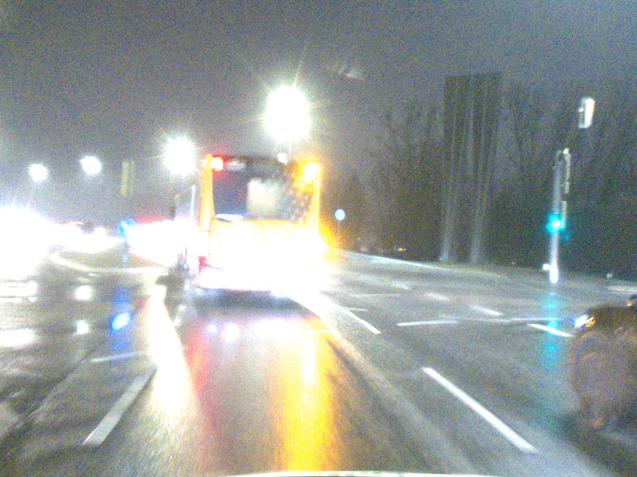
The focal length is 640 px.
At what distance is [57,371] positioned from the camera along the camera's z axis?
22.6 ft

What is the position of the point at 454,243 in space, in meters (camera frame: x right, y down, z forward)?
(9.00, 0.33, 42.51)

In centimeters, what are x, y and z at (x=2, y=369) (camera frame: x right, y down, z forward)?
(-338, 133, 692)

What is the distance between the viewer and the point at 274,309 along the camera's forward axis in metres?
12.9

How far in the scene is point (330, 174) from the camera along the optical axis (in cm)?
1328

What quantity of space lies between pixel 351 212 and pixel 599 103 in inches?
864

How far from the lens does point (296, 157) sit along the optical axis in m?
12.7

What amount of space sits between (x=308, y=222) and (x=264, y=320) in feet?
6.88

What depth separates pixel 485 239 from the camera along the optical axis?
41425 millimetres

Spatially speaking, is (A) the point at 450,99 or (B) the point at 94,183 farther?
(A) the point at 450,99

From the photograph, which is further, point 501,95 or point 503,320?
point 501,95

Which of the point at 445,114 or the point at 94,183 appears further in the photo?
the point at 445,114

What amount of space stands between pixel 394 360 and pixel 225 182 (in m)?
5.89

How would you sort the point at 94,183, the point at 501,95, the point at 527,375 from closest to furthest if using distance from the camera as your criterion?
the point at 527,375
the point at 94,183
the point at 501,95

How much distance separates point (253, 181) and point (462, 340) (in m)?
5.36

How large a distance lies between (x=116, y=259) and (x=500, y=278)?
15728mm

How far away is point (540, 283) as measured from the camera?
2734 cm

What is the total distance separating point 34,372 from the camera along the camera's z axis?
6810 millimetres

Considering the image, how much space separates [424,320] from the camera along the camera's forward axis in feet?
40.2

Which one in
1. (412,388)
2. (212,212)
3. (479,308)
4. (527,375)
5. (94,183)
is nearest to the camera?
(412,388)

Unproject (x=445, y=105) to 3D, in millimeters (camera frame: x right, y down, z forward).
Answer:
(8574, -8531, 43126)

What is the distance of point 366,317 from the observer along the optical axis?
12474 millimetres

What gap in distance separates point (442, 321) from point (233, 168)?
497 cm
